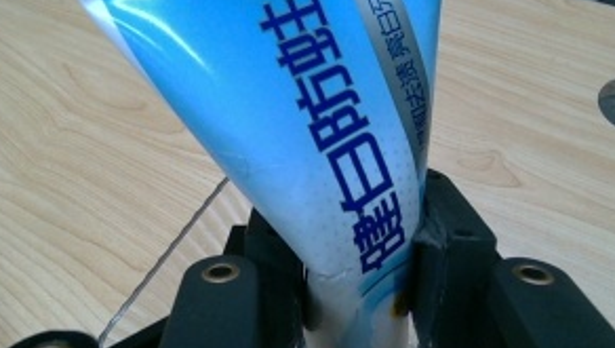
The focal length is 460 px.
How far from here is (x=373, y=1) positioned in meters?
0.069

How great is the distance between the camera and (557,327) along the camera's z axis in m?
0.060

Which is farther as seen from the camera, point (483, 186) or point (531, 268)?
point (483, 186)

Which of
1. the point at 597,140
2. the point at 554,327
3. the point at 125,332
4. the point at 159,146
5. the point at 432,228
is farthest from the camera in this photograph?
the point at 159,146

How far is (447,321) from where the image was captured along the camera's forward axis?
3.10 inches

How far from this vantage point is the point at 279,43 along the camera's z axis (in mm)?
64

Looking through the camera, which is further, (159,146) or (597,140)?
(159,146)

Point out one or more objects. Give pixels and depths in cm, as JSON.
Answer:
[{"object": "tube", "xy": [310, 133], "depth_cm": 6.9}]

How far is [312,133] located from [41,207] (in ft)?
0.970

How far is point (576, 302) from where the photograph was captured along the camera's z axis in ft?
0.214

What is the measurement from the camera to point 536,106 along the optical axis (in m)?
0.293

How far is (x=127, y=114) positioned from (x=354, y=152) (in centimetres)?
30.2

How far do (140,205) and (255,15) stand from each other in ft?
0.838

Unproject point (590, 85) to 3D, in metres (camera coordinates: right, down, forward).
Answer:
(0.185, -0.058, 0.296)

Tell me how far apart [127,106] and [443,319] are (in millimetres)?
317

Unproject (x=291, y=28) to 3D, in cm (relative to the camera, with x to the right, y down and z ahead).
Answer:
(-0.2, -2.0, 6.5)

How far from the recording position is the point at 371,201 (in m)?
0.075

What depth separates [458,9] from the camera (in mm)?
349
